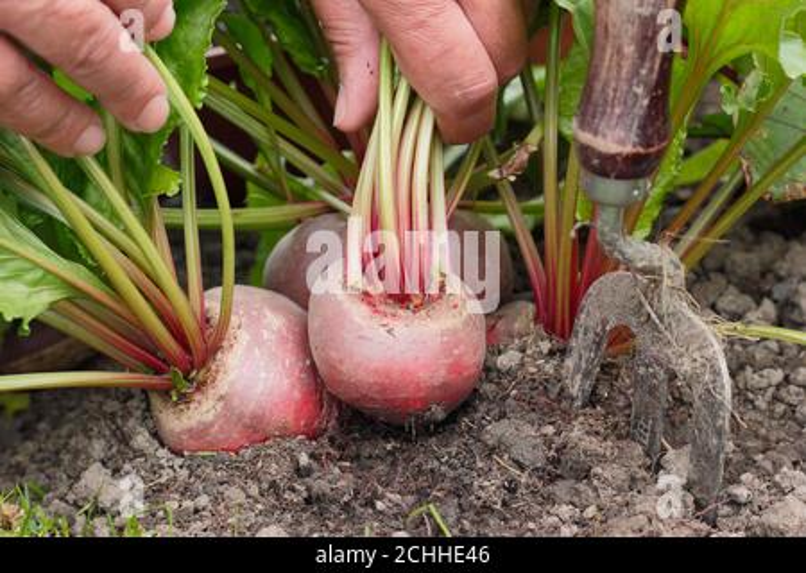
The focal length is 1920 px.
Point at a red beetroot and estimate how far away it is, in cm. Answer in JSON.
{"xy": [300, 258], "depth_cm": 79.7}
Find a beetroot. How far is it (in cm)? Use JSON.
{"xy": [398, 278], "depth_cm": 71.9}
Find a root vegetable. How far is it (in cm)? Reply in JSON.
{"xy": [249, 382], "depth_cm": 73.5}
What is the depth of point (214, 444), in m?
0.735
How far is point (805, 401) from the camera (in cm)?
75.5
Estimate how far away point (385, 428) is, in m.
0.748
